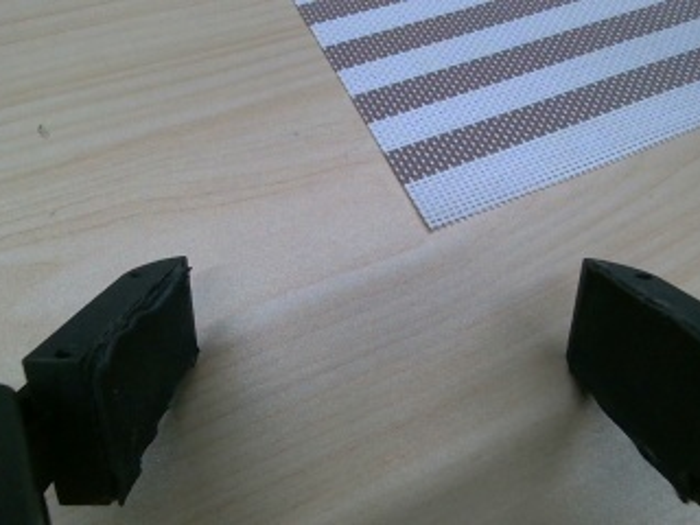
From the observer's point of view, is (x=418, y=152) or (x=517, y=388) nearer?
(x=517, y=388)

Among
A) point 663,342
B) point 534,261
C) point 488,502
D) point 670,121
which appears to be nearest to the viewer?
point 663,342

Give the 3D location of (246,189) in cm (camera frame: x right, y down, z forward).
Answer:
(-2.6, -1.9, 12.0)

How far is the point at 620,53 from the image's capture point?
14.7 centimetres

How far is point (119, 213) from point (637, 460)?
127 mm

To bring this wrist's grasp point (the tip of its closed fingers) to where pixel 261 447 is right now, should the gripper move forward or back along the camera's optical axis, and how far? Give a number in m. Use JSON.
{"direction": "back", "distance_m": 0.020}

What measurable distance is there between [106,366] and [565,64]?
148 mm

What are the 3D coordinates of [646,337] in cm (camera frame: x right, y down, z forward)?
(4.3, 1.1, 6.8)

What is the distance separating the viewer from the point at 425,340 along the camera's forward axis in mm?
104

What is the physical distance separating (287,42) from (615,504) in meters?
0.145

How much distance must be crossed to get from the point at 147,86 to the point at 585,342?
0.132 meters

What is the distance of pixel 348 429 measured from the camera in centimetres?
9.5

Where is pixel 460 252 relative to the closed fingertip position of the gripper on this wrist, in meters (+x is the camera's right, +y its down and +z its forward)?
(0.018, -0.009, 0.001)

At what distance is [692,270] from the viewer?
11.3cm

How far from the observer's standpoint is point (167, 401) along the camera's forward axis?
0.074m

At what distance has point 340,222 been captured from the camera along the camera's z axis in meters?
0.116

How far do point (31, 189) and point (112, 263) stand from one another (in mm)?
33

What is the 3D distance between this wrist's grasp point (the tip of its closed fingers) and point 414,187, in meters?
0.028

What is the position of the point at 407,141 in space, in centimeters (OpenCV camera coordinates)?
(1.6, -3.3, 12.8)

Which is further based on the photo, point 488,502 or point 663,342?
point 488,502

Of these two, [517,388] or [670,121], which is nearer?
[517,388]

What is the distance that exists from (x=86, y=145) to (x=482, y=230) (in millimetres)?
106

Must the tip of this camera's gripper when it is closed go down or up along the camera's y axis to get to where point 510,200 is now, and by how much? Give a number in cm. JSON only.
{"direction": "up", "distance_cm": 2.2}

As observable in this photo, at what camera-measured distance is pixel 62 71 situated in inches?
5.45

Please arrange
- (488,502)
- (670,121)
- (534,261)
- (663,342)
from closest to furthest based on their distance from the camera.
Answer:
(663,342) < (488,502) < (534,261) < (670,121)

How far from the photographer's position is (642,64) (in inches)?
5.70

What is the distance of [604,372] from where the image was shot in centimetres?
7.9
